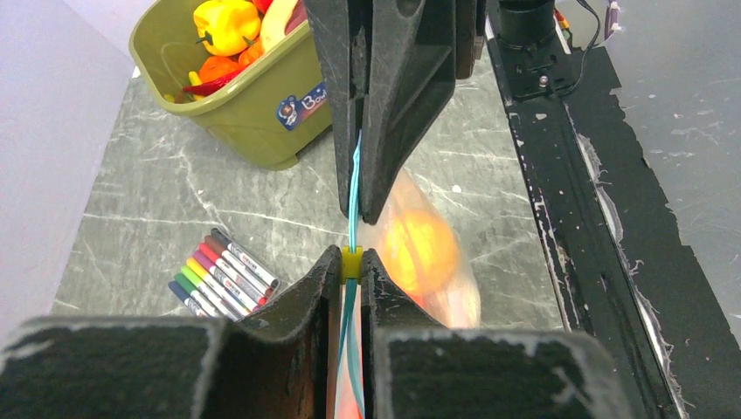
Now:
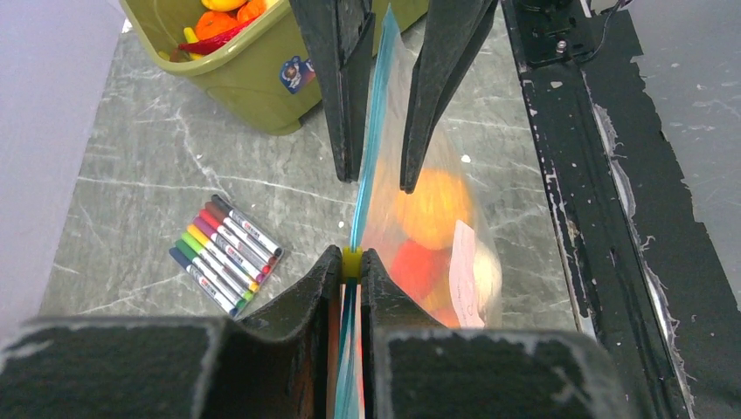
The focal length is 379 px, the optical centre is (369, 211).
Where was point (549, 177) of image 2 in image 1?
[537, 205]
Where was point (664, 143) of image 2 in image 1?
[647, 170]
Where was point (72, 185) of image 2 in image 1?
[77, 222]
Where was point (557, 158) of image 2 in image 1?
[544, 186]
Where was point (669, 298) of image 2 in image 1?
[662, 323]
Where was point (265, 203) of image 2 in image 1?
[263, 236]
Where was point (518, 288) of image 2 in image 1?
[511, 315]
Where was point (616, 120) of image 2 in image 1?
[599, 149]
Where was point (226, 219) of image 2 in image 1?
[225, 252]
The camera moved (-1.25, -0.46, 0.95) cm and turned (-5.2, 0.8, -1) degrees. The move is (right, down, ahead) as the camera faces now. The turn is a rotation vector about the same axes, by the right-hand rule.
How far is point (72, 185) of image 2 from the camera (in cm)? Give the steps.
Same point in image 1: (77, 222)
Lens distortion: small
Corrected for the turn = (77, 222) rotated by (5.2, -0.8, 1) degrees = (68, 182)
Shift in x = 68 - 72 = -4 px, too small to triangulate
Depth: about 62.4 cm
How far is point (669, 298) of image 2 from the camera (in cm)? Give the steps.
Same point in image 1: (662, 323)
Lens distortion: small
Corrected for the turn = (662, 323) rotated by (5.2, -0.8, 1) degrees = (646, 290)
Shift in x = 646 - 669 = -23 px
Pixels from centre = 646 - 369 = 277 px
Depth = (focal length * move right - pixels from centre * move ahead) / shift = (379 * (-1.25) - 277 * 0.95) / (-23) = (-473.75 - 263.15) / (-23) = -736.9 / (-23) = 32.0 cm
